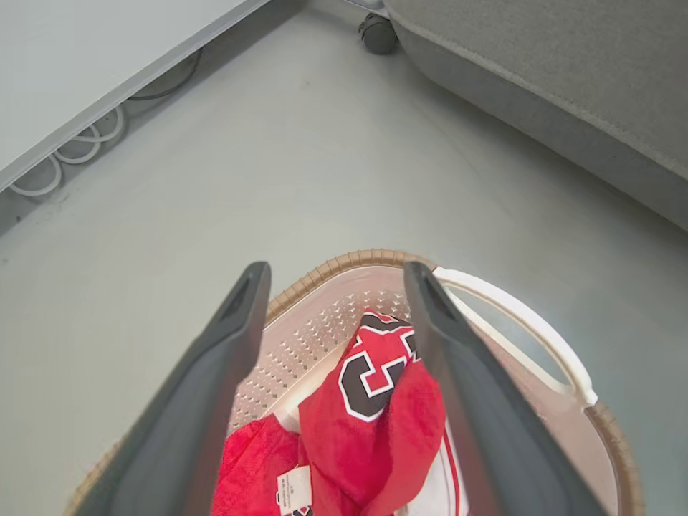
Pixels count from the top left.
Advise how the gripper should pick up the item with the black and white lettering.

Pinch a raised fold and lift gently.

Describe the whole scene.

Two dark gripper fingers reach over a light-coloured basket with a tan rim, which holds red and white clothing. The basket sits on a smooth grey floor. A white surface with cables beneath it is at the upper left, and a grey upholstered piece of furniture is at the upper right.

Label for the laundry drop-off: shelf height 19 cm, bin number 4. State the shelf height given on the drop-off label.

19 cm

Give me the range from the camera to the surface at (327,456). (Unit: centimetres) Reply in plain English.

23.3 centimetres from the camera.

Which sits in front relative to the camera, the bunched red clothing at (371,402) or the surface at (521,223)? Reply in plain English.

I'd say the bunched red clothing at (371,402).

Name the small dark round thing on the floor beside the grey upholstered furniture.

A caster wheel.

